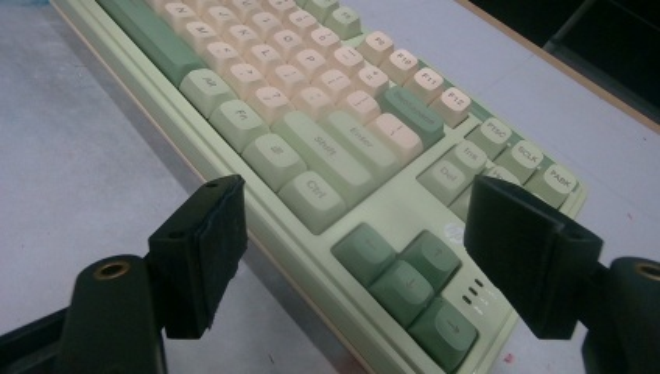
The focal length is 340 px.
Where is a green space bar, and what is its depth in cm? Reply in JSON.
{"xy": [173, 56], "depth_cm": 15.4}
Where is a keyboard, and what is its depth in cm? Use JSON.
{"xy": [291, 100], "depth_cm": 16.3}
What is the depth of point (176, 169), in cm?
15.2
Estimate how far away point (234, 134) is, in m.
0.14
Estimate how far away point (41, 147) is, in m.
0.14
